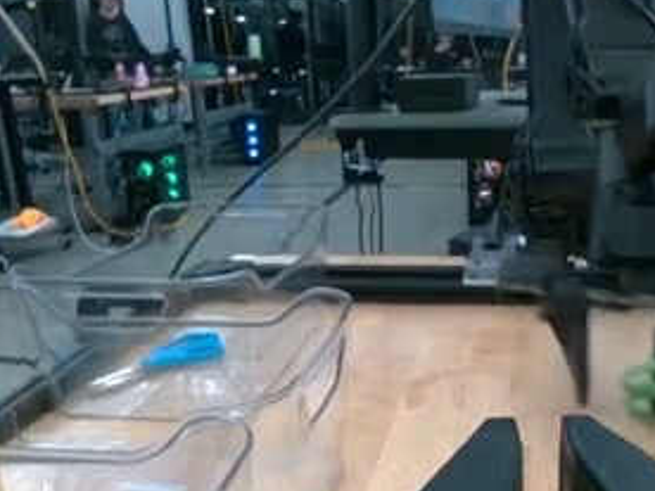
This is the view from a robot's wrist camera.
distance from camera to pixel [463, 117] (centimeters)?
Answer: Roughly 116.3 centimeters from the viewpoint.
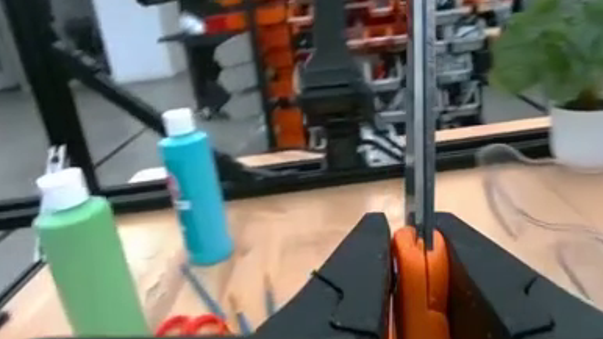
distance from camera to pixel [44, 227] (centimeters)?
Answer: Roughly 36.4 centimeters from the viewpoint.
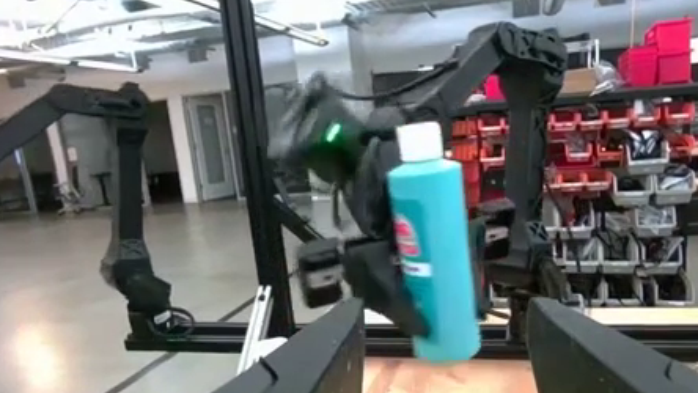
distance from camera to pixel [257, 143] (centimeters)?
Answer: Roughly 71.8 centimeters from the viewpoint.
